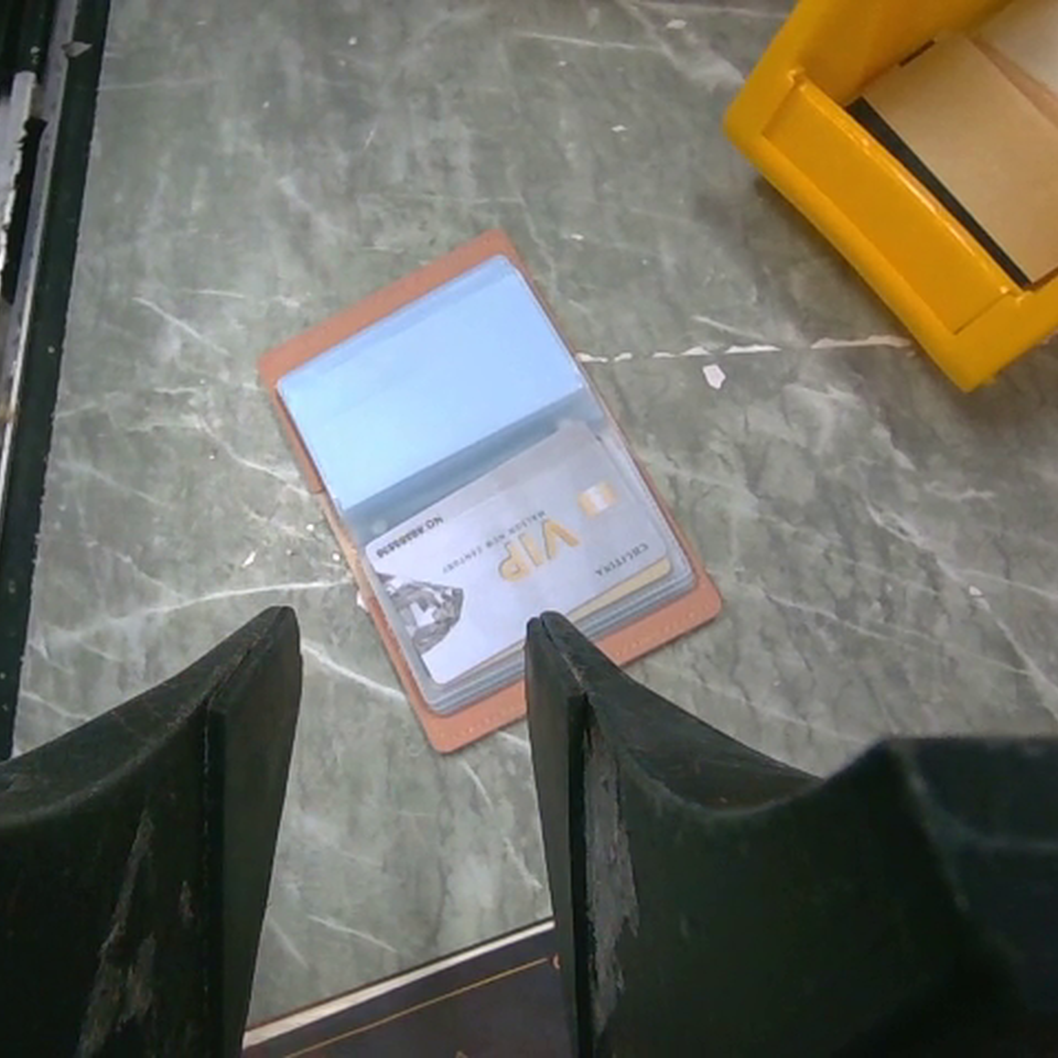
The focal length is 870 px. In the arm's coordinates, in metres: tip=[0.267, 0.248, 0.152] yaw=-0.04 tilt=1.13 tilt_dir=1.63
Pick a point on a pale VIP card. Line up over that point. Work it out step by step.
Pale VIP card: at (547, 530)
Spot straight below the gripper: (523, 675)
Error right in the image ≈ 0.010 m
Error up in the image ≈ 0.046 m
Image right, in the arm's axes = (cos(yaw), sin(yaw)) = (cos(-0.04), sin(-0.04)) = (0.999, -0.040)
Image up, in the arm's axes = (-sin(yaw), cos(yaw)) = (0.040, 0.999)
Move = error right × image right + error up × image up = 0.010 × (0.999, -0.040) + 0.046 × (0.040, 0.999) = (0.012, 0.046) m
Target = tip + move = (0.267, 0.248) + (0.012, 0.046) = (0.279, 0.294) m
Length of the move = √(0.012² + 0.046²) = 0.048 m
Lined up before the move (within 0.02 m)? 0.048 ≥ 0.02, so no
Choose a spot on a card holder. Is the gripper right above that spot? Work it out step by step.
Card holder: at (488, 501)
Spot straight below the gripper: (523, 675)
Error right in the image ≈ -0.009 m
Error up in the image ≈ 0.057 m
Image right, in the arm's axes = (cos(yaw), sin(yaw)) = (cos(-0.04), sin(-0.04)) = (0.999, -0.040)
Image up, in the arm's axes = (-sin(yaw), cos(yaw)) = (0.040, 0.999)
Move = error right × image right + error up × image up = -0.009 × (0.999, -0.040) + 0.057 × (0.040, 0.999) = (-0.007, 0.057) m
Target = tip + move = (0.267, 0.248) + (-0.007, 0.057) = (0.260, 0.305) m
Length of the move = √((-0.007)² + 0.057²) = 0.057 m
Lined up (within 0.02 m)? 0.057 ≥ 0.02, so no
